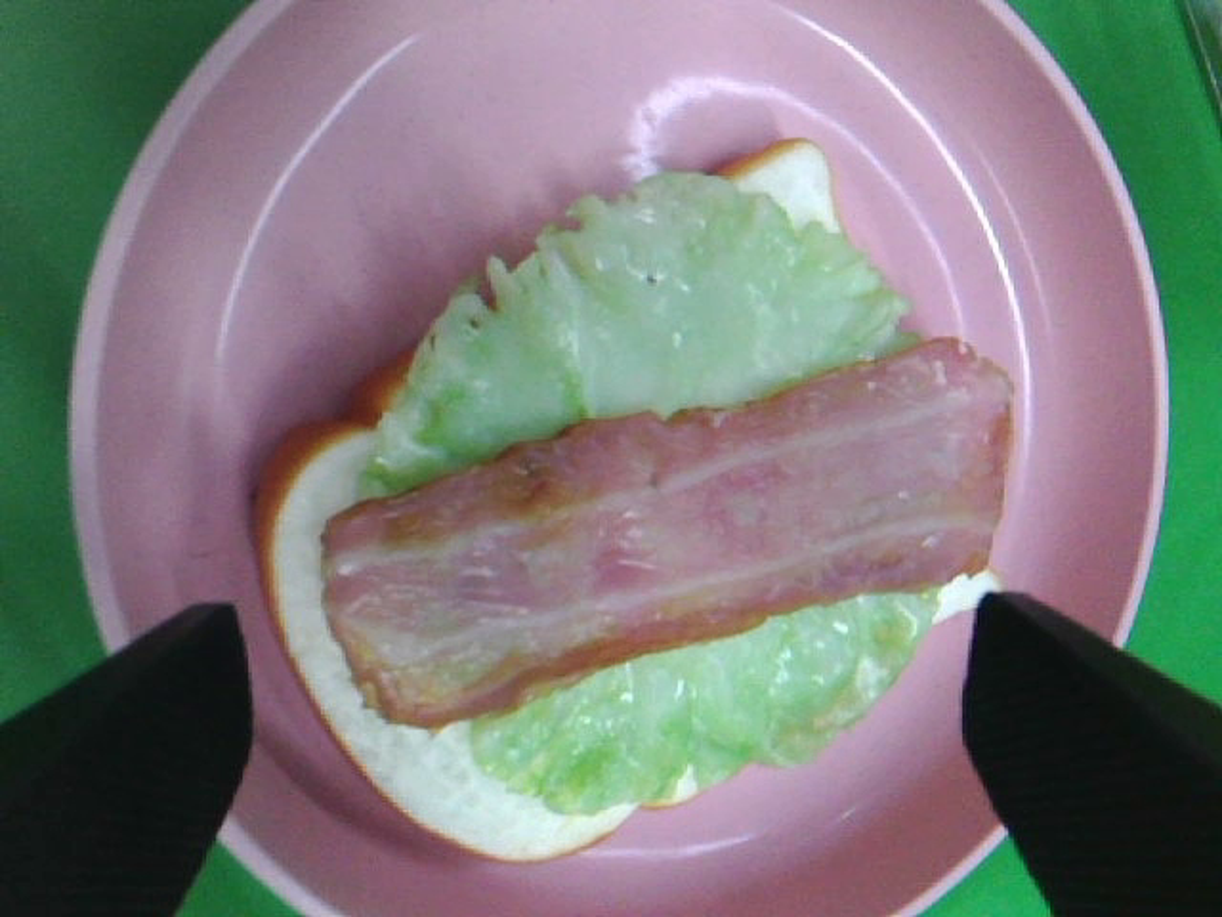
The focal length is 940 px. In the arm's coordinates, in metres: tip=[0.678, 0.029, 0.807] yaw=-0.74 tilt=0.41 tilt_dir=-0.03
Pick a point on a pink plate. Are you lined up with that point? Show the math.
Pink plate: pixel (350, 151)
Going straight down, the gripper lands at: (522, 573)
Gap right in the picture ≈ -0.026 m
Gap up in the picture ≈ 0.072 m
Picture right, in the arm's axes = (cos(yaw), sin(yaw)) = (cos(-0.74), sin(-0.74)) = (0.738, -0.674)
Picture up, in the arm's axes = (-sin(yaw), cos(yaw)) = (0.674, 0.738)
Move = gap right × picture right + gap up × picture up = -0.026 × (0.738, -0.674) + 0.072 × (0.674, 0.738) = (0.029, 0.071) m
New position = tip + move = (0.678, 0.029) + (0.029, 0.071) = (0.707, 0.100) m
Length of the move = √(0.029² + 0.071²) = 0.077 m
Lined up (within 0.02 m)? 0.077 ≥ 0.02, so no
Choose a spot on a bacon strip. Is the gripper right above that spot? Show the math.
Bacon strip: pixel (617, 539)
Going straight down, the gripper lands at: (522, 573)
Gap right in the picture ≈ 0.017 m
Gap up in the picture ≈ 0.005 m
Picture right, in the arm's axes = (cos(yaw), sin(yaw)) = (cos(-0.74), sin(-0.74)) = (0.738, -0.674)
Picture up, in the arm's axes = (-sin(yaw), cos(yaw)) = (0.674, 0.738)
Move = gap right × picture right + gap up × picture up = 0.017 × (0.738, -0.674) + 0.005 × (0.674, 0.738) = (0.016, -0.008) m
New position = tip + move = (0.678, 0.029) + (0.016, -0.008) = (0.694, 0.021) m
Length of the move = √(0.016² + (-0.008)²) = 0.018 m
Lined up (within 0.02 m)? 0.018 < 0.02, so yes
